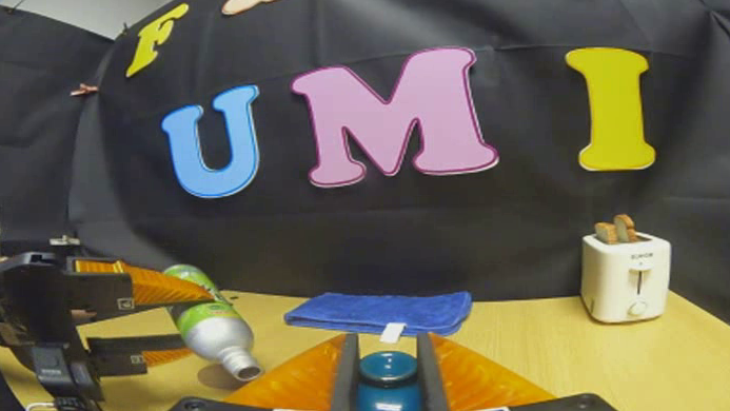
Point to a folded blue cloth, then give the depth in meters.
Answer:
(379, 313), 0.560 meters

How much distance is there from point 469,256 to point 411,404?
0.477 meters

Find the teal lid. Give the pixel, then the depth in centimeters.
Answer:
(389,389), 10.6 centimeters

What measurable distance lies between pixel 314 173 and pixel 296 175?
4.1 cm

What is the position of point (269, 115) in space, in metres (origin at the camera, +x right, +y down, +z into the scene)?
(-0.197, -0.211, 0.607)

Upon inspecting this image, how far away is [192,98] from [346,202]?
0.515 meters

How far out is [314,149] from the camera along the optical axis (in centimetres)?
59.4

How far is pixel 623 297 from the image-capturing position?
0.994ft

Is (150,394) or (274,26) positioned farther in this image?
(274,26)

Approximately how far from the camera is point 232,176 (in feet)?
2.237

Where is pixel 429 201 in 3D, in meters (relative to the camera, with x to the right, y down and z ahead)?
(0.110, -0.008, 0.545)

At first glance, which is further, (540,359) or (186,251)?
(186,251)

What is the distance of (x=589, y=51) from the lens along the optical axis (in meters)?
0.340

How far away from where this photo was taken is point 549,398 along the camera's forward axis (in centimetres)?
6.6

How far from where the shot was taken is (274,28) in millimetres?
549

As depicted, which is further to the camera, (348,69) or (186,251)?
(186,251)

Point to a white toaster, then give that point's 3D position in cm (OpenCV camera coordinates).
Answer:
(626, 277), at (34.5, 10.0, 29.8)

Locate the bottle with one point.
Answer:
(213, 332)

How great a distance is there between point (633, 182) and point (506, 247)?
0.274 metres

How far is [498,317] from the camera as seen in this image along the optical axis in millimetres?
474

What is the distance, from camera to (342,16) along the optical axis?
0.496 meters
